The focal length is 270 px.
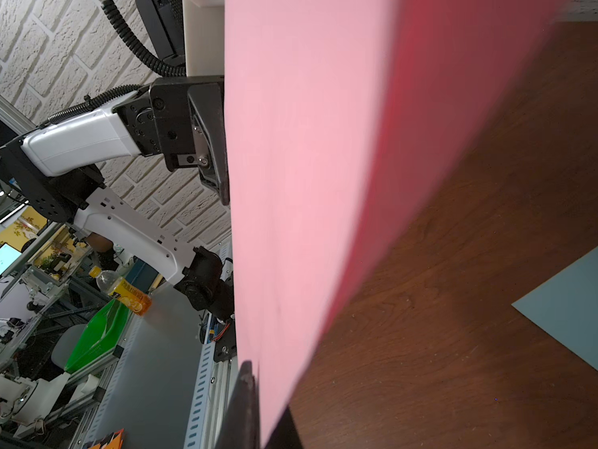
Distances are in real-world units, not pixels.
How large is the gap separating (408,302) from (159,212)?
2.300 ft

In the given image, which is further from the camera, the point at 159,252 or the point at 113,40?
the point at 113,40

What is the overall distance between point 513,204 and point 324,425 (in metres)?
0.334

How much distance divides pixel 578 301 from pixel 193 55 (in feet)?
1.228

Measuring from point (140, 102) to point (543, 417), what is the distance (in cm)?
42.8

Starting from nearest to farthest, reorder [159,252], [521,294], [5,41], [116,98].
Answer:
[116,98], [521,294], [159,252], [5,41]

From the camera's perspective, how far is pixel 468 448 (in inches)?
9.97

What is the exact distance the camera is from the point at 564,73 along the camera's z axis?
1.493ft

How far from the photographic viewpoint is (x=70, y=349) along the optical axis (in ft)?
3.570

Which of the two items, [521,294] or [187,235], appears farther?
[187,235]

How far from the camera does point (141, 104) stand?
0.245 metres

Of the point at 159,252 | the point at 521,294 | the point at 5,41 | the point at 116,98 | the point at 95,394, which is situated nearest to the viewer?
the point at 116,98

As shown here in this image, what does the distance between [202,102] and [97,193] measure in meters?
0.330

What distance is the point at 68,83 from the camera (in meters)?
0.555

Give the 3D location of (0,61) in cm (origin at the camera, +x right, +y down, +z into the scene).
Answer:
(-67.7, -34.6, 51.4)

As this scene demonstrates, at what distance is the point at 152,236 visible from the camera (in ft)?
1.444

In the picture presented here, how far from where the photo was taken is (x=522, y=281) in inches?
12.30

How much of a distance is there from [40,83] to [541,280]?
37.27 inches

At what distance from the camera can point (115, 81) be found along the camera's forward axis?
56.6cm

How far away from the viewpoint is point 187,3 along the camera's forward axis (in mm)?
152

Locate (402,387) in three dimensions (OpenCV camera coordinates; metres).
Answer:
(0.107, 0.162, 0.308)

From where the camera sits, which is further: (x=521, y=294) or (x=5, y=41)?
(x=5, y=41)

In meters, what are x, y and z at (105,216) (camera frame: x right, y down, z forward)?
(-0.307, -0.012, 0.387)
